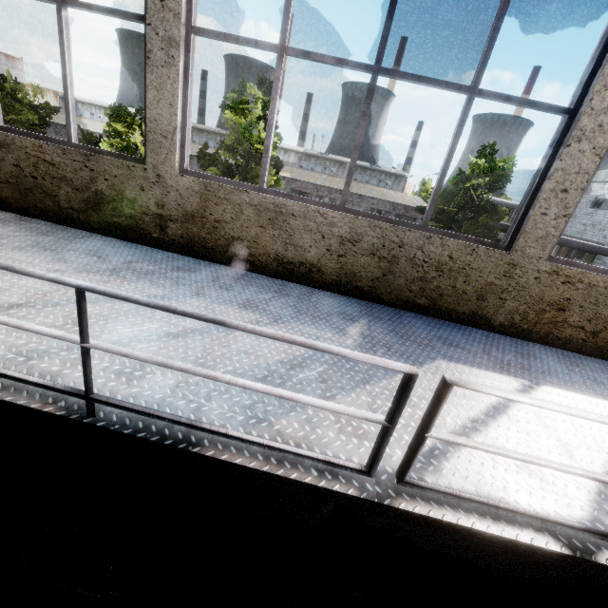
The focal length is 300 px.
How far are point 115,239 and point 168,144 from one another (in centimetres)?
134

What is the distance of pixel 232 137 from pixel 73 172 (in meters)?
16.4

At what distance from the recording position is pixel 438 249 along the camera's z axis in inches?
130

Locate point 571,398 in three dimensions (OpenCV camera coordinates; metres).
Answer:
(2.24, 0.79, 2.55)

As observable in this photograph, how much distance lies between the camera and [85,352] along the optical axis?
4.20 ft

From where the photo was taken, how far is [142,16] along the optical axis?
2.93 metres

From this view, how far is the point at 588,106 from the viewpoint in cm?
270

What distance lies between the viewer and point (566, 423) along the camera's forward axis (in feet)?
7.24

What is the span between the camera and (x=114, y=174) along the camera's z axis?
11.4 ft

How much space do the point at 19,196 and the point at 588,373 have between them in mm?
6703

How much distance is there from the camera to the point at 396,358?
254cm

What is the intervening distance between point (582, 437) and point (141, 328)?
10.4 feet

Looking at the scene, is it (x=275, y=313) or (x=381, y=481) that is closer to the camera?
(x=381, y=481)

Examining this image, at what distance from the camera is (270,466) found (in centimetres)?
139

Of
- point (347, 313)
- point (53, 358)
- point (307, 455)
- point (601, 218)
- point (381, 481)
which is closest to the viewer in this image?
point (307, 455)

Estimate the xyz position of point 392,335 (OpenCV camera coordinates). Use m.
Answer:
(0.85, 0.31, 2.92)

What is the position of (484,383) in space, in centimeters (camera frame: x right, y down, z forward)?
(147, 65, 248)

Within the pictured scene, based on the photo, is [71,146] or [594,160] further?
[71,146]

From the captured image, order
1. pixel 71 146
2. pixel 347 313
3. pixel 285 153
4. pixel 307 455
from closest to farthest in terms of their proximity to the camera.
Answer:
pixel 307 455 < pixel 347 313 < pixel 71 146 < pixel 285 153

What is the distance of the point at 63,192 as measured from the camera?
3619 mm

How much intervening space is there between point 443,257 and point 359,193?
21432mm

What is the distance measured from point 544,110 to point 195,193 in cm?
355

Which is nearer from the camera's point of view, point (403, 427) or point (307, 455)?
point (307, 455)
